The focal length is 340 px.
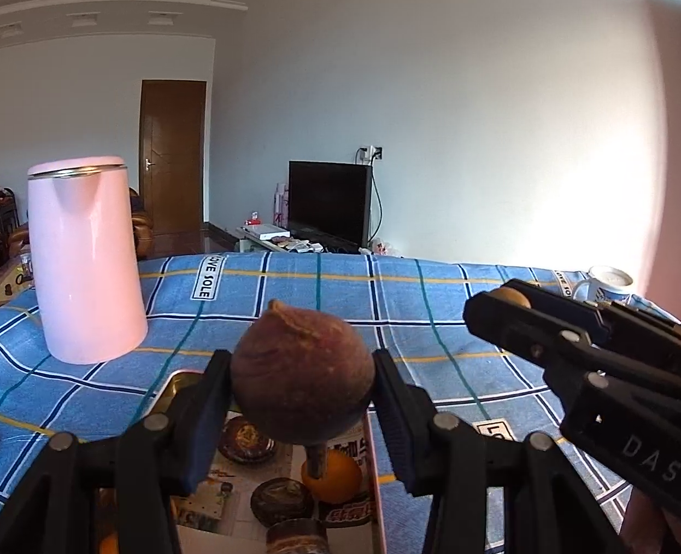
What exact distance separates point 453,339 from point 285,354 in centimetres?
36.5

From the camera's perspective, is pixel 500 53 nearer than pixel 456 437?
No

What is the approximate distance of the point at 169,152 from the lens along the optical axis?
3.656 metres

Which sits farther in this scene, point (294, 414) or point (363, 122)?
point (363, 122)

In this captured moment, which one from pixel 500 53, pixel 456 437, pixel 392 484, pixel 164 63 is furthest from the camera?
pixel 164 63

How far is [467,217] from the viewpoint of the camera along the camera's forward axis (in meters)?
1.442

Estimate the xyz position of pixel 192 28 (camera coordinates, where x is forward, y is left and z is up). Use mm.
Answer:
(2991, 1726, 3100)

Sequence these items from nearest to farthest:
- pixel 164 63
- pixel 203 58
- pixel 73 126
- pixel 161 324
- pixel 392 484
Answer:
1. pixel 392 484
2. pixel 161 324
3. pixel 73 126
4. pixel 164 63
5. pixel 203 58

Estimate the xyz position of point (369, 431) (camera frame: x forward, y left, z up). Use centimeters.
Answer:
(20.0, -2.0, -9.9)

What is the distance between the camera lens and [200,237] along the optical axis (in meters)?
3.912

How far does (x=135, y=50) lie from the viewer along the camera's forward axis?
9.278 ft

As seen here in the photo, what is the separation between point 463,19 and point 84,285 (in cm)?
173.6

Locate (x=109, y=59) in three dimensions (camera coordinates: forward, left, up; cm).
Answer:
(265.7, 268.8, 265.9)

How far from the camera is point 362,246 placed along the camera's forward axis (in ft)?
5.784

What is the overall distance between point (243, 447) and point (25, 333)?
318mm

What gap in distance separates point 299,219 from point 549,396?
2008 millimetres

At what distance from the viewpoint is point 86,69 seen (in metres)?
2.507

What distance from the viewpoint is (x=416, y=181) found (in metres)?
1.629

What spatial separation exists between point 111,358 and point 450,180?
150.8 centimetres

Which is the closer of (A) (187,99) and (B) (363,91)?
(B) (363,91)

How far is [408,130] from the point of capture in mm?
1596

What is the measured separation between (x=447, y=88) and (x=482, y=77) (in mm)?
197

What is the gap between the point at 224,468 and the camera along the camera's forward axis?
197 millimetres
